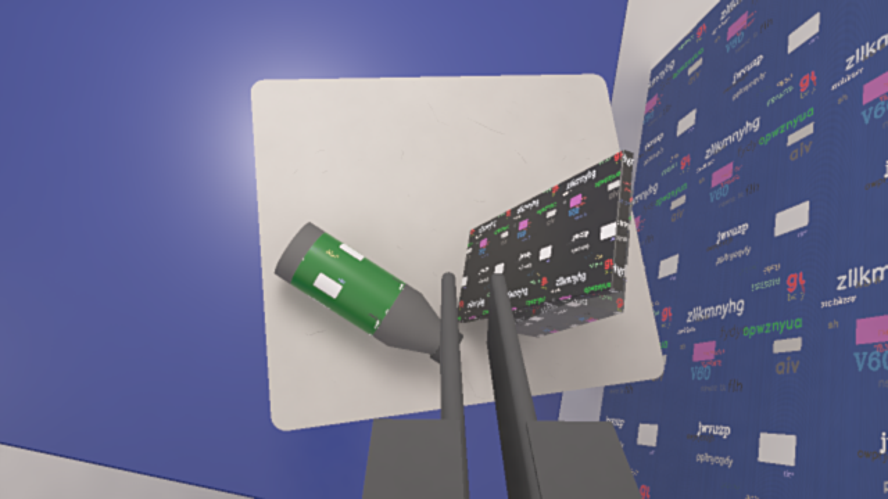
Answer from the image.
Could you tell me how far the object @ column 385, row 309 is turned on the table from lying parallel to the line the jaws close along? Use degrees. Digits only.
30
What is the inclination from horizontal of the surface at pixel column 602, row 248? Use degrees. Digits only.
78
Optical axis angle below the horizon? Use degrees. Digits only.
72
